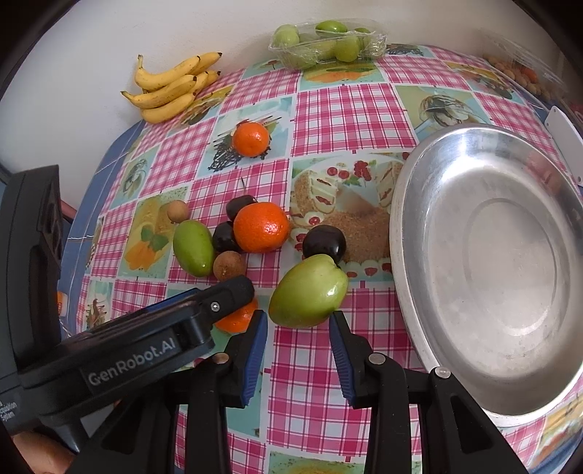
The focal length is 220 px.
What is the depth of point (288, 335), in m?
0.152
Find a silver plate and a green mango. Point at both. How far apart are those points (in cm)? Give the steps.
Silver plate: pixel (486, 232), depth ≈ 12.8 cm
Green mango: pixel (312, 290), depth ≈ 11.5 cm
Difference across the image ≈ 14.6 cm
Depth difference = 12.8 - 11.5 = 1.3 cm
Distance = sqrt(difference across the image^2 + depth difference^2) = sqrt(14.6^2 + 1.3^2) = 14.7 cm
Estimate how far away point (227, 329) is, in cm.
15.3
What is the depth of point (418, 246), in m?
0.135
